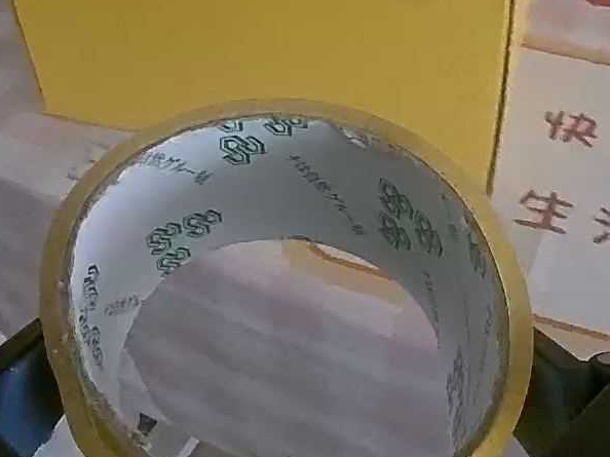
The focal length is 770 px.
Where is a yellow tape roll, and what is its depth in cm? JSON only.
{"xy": [268, 169], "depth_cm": 14.6}
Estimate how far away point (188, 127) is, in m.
0.137
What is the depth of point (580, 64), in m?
0.409
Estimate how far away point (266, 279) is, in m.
0.310
